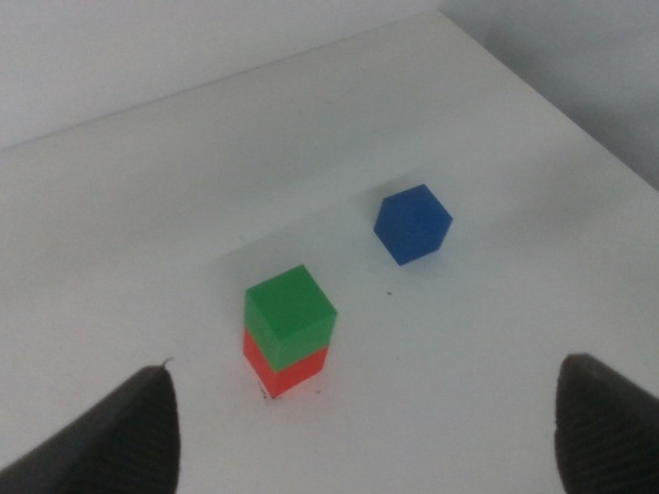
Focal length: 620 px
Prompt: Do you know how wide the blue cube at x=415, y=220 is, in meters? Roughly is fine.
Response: Somewhere near 0.07 meters.

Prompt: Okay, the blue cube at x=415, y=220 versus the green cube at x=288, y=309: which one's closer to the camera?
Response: The green cube sits closer.

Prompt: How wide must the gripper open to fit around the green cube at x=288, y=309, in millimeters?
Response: roughly 65 millimeters

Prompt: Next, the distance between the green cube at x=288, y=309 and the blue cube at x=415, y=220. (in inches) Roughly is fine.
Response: Somewhere around 7 inches.

